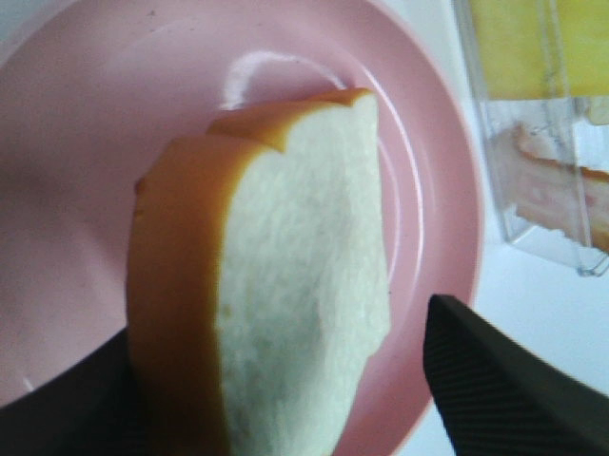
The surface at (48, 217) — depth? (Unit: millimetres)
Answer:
About 143 millimetres from the camera.
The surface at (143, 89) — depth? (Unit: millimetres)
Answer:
About 154 millimetres from the camera.
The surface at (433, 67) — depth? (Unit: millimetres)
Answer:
About 188 millimetres from the camera.
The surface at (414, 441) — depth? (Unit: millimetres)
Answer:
About 264 millimetres from the camera.
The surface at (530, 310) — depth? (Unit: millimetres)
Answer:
About 315 millimetres from the camera.
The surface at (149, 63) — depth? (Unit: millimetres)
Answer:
About 154 millimetres from the camera.
